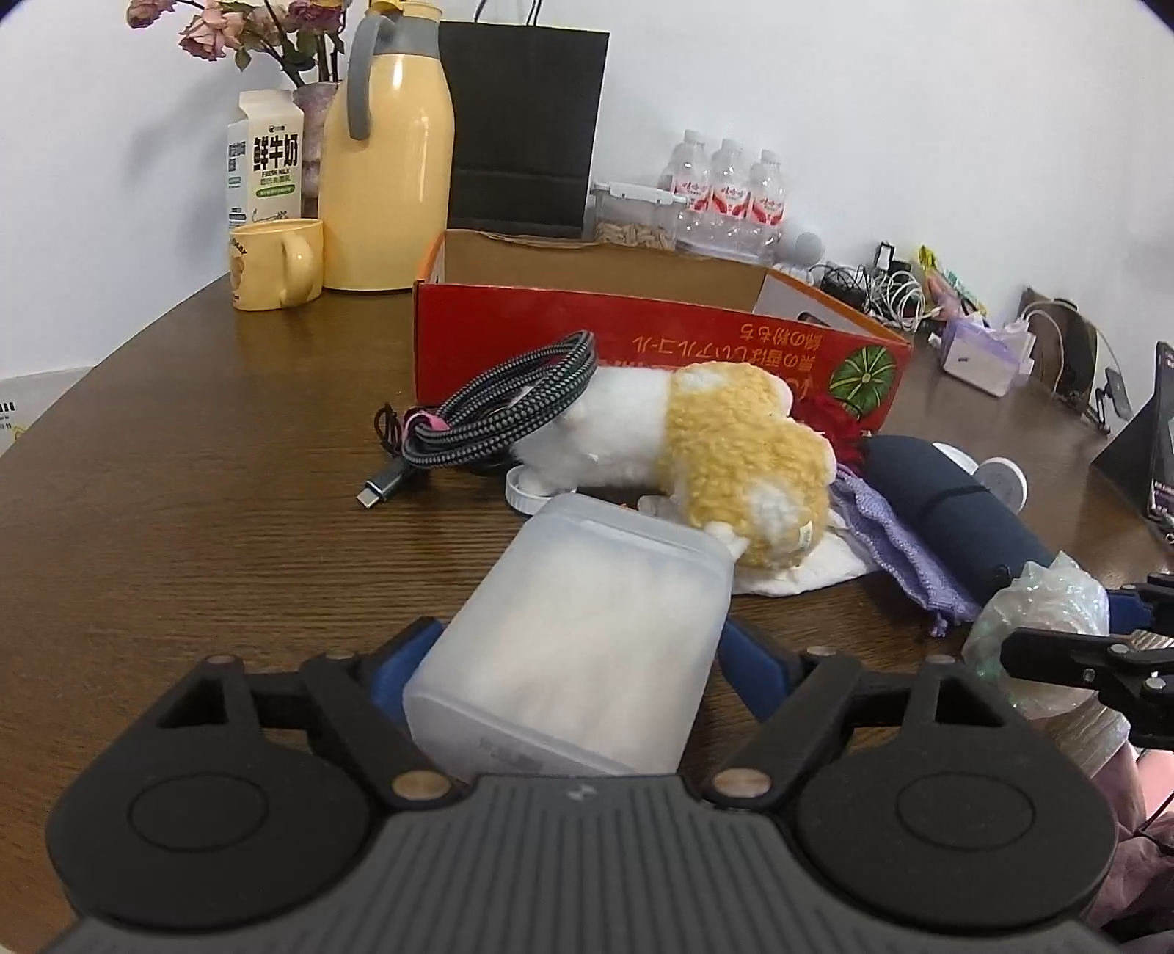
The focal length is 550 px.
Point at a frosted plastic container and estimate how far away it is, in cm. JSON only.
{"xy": [577, 660], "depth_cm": 11.5}
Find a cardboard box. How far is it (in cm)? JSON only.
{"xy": [491, 296], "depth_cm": 26.1}
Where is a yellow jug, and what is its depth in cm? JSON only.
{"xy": [389, 120], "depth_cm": 40.0}
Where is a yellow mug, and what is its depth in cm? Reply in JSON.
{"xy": [275, 260], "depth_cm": 40.1}
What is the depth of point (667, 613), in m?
0.13
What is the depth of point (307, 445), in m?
0.25
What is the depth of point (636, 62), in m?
0.60
